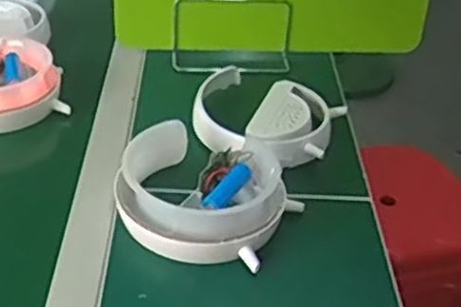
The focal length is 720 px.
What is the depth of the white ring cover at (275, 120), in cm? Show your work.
Edges: (193, 101), (331, 134)
Physical size ~ 15.3 cm
Size in pixels = sqrt((331 - 193)**2 + (134 - 101)**2) = 142 px
Depth = focal length * physical size / size in pixels = 720 * 15.3 / 142 = 77.6 cm
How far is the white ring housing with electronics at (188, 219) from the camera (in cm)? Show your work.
Edges: (121, 157), (302, 212)
Physical size ~ 17.2 cm
Size in pixels = sqrt((302 - 121)**2 + (212 - 157)**2) = 189 px
Depth = focal length * physical size / size in pixels = 720 * 17.2 / 189 = 65.5 cm
